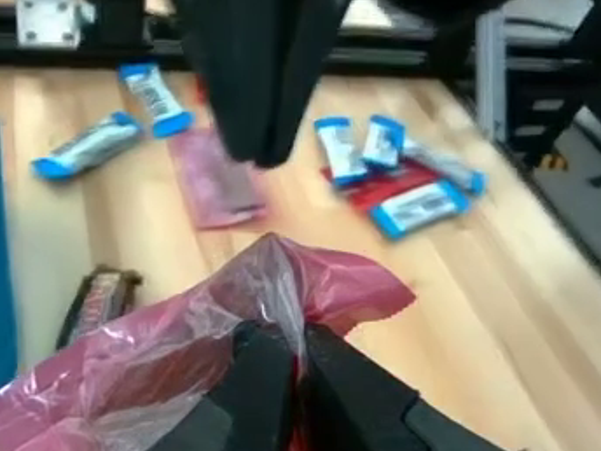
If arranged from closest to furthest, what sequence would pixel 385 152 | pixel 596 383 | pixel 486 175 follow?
pixel 596 383, pixel 385 152, pixel 486 175

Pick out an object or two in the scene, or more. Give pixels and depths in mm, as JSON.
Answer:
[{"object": "pink packet", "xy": [201, 359], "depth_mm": 119}]

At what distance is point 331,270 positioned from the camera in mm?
116

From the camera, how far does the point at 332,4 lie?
128 mm

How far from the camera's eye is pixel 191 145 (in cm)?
46.0

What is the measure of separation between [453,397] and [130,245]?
23.4 cm

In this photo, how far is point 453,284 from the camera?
44.0 centimetres

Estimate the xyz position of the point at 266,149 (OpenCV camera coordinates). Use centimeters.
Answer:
(-0.8, -1.6, 12.4)

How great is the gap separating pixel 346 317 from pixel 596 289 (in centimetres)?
43.6

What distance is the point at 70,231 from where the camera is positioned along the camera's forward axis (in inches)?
14.52

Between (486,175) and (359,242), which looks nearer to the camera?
(359,242)

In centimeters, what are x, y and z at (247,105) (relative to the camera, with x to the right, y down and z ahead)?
(-1.1, -2.5, 12.0)

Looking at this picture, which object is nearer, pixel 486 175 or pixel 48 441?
pixel 48 441

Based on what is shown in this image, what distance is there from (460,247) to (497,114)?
0.20m

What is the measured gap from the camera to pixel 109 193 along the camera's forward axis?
1.317ft

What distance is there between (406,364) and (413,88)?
1.162 ft

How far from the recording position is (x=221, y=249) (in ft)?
1.30

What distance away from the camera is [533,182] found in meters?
0.57
